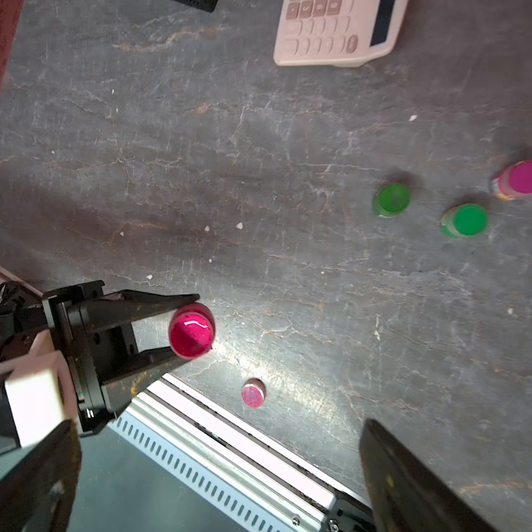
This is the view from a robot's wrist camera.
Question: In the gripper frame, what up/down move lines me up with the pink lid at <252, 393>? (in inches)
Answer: Down 9.7 inches.

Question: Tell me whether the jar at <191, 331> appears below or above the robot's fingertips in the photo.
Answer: Above.

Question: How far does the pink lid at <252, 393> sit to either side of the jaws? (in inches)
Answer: Right 1.6 inches.

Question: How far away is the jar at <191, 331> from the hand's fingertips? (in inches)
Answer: 4.4 inches.

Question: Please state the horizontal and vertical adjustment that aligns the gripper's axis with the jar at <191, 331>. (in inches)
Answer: Left 0.8 inches; down 1.5 inches.

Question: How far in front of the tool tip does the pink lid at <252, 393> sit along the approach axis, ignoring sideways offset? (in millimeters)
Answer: 242 millimeters.

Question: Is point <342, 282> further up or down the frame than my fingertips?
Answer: Up.

